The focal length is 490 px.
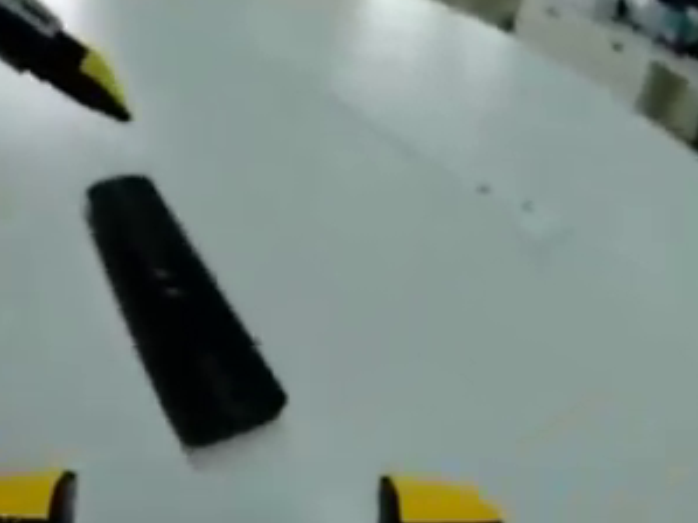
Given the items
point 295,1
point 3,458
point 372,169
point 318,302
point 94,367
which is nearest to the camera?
point 3,458

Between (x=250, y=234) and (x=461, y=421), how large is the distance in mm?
136

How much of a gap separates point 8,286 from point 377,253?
0.600 ft

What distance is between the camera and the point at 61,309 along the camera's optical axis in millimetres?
180

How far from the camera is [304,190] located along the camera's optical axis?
288 millimetres

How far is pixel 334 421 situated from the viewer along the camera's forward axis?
0.18 metres

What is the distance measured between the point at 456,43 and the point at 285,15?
10.07 inches

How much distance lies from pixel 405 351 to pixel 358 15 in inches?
23.98

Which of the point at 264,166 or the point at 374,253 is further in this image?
the point at 264,166

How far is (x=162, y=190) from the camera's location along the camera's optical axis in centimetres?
25.6

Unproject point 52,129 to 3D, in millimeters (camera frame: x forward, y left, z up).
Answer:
(277, 194, 89)

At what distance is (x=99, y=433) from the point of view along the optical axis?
0.15m

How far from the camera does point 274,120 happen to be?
346 mm

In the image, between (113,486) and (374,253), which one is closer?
(113,486)

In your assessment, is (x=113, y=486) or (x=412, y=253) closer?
(x=113, y=486)

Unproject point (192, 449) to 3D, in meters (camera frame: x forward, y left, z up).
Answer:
(0.156, 0.051, -0.066)

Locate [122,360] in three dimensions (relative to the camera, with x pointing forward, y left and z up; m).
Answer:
(0.173, 0.085, -0.040)

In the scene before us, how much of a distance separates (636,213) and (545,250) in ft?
0.55

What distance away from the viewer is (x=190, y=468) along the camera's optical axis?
151 millimetres

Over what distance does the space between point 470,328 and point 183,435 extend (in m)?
0.14

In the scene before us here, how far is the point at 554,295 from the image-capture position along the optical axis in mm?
275

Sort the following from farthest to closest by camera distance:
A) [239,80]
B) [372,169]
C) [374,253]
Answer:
[239,80]
[372,169]
[374,253]

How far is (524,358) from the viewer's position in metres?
0.23
